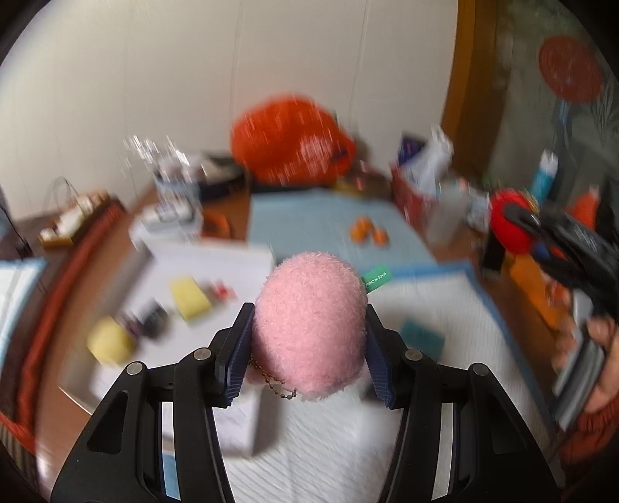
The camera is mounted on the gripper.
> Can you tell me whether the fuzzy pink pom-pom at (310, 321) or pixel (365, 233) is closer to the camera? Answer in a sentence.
That's the fuzzy pink pom-pom at (310, 321).
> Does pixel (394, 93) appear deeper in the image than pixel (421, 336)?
Yes
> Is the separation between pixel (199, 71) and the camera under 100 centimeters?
Yes
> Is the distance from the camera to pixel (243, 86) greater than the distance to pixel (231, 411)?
Yes
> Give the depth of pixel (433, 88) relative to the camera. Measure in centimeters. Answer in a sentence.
The camera is 64.2 centimeters from pixel (433, 88).
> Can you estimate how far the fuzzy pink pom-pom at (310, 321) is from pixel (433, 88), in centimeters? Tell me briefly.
roughly 97.6 centimeters
